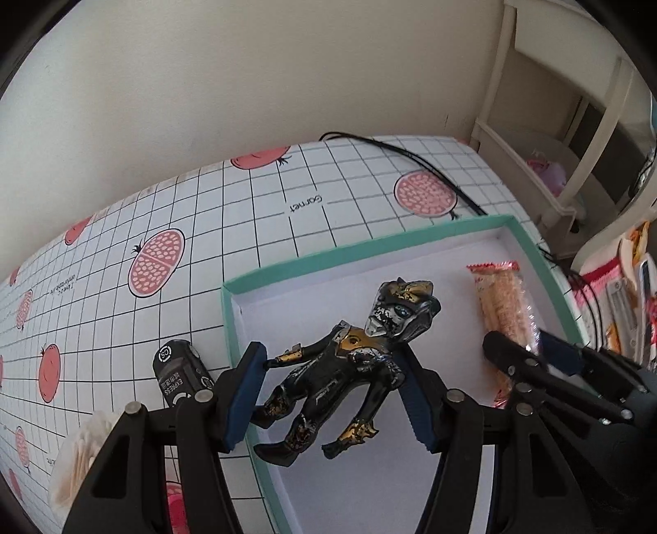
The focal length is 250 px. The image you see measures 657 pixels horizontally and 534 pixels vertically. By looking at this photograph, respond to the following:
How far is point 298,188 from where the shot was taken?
0.712ft

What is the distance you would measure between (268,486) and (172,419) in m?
0.074

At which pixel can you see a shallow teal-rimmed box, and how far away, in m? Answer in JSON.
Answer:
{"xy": [370, 247], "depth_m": 0.159}

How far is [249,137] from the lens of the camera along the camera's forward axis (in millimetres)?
293

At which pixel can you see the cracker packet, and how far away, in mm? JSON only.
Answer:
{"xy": [503, 304], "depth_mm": 134}

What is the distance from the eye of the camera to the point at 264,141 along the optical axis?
1.000 ft

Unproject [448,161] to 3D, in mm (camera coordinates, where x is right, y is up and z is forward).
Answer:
(139, 138, 243)

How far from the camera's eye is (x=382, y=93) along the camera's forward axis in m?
0.283

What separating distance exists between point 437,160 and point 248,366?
0.897 ft

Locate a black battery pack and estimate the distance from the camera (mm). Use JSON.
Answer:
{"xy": [179, 372], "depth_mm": 117}

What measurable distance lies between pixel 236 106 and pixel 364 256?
264 mm

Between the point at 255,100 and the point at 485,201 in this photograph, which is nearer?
the point at 485,201

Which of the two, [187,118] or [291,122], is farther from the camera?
[291,122]

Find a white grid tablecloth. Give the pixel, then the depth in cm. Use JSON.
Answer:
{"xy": [205, 214], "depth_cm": 20.5}

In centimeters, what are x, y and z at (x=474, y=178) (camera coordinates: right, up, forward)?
(16.4, 11.4, 23.0)

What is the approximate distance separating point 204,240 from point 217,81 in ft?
0.692

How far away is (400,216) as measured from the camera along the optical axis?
0.201 metres

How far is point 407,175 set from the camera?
22.7 centimetres

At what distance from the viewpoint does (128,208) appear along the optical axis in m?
0.219

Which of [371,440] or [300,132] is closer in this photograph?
[371,440]

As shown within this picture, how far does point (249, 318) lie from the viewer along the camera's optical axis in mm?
158
